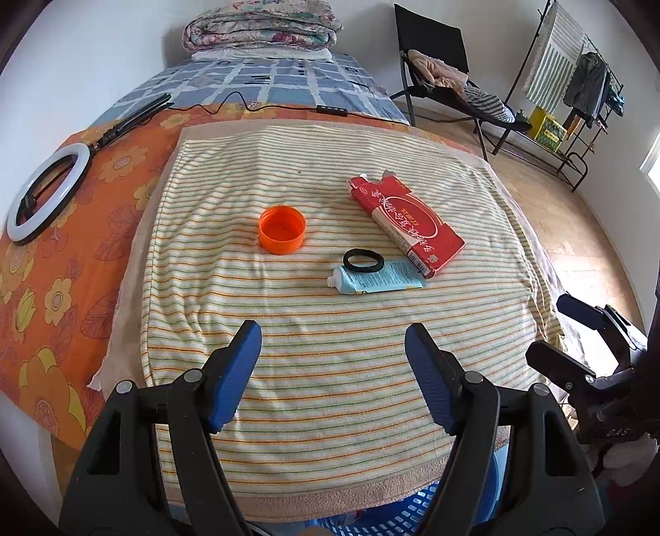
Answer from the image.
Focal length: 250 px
How distant is point (x=497, y=138) from point (x=457, y=69)?
[A] 764mm [B] 1602mm [C] 3358mm [D] 365mm
A
How far off is point (x=133, y=124) from whoever took this picture?
[A] 686mm [B] 359mm [C] 2505mm [D] 1311mm
B
camera to point (x=457, y=69) distance pls
[A] 2292mm [B] 1101mm
B
Please report the distance between the lens and point (x=497, y=138).
[A] 799mm [B] 206mm [C] 1573mm [D] 406mm
C
